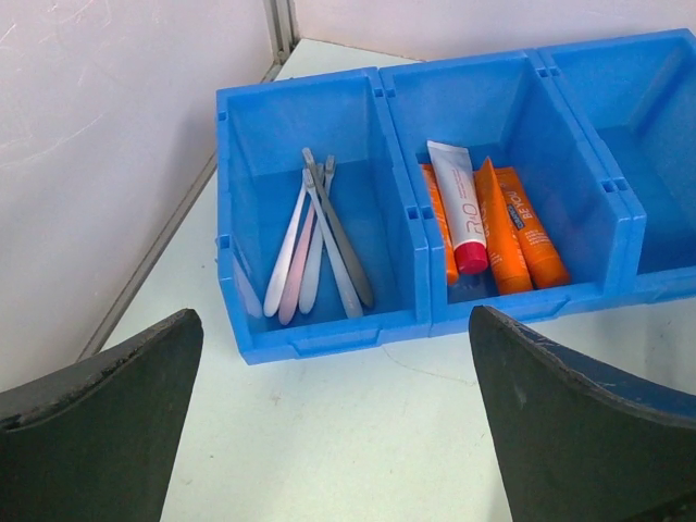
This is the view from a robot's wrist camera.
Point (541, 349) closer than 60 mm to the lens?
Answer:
No.
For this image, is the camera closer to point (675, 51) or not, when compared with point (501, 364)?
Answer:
No.
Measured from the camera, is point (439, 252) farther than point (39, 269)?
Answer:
No.
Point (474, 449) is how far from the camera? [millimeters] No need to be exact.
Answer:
373
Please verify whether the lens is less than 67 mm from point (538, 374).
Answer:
No.
